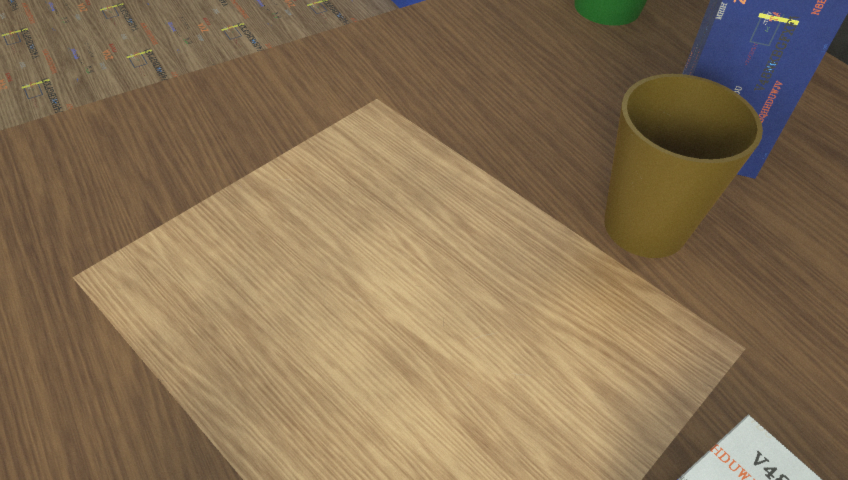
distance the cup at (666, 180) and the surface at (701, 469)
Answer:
Taking depth into account, the cup at (666, 180) and the surface at (701, 469) are 6.3 in apart.
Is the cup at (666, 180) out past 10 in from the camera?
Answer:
Yes
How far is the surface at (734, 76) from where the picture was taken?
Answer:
As far as I can tell, the surface at (734, 76) is 18.0 in from the camera.
